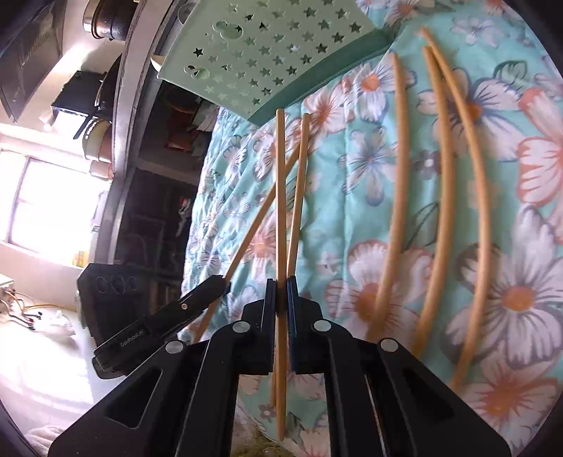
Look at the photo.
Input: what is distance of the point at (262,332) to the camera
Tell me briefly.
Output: Looks like 80 millimeters.
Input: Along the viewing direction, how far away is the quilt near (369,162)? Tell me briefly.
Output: The quilt near (369,162) sits about 117 millimeters away.
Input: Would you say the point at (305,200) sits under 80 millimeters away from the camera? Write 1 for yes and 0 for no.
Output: 0
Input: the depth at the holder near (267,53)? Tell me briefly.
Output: It's about 142 millimeters away.
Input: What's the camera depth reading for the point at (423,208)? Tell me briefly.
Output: Close to 89 millimeters.
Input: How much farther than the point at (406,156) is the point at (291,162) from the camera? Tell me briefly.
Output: 79 millimeters more distance.
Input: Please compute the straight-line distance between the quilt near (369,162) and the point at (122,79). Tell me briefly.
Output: Looks like 586 millimeters.
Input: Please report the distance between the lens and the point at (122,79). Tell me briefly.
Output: 322 millimeters.
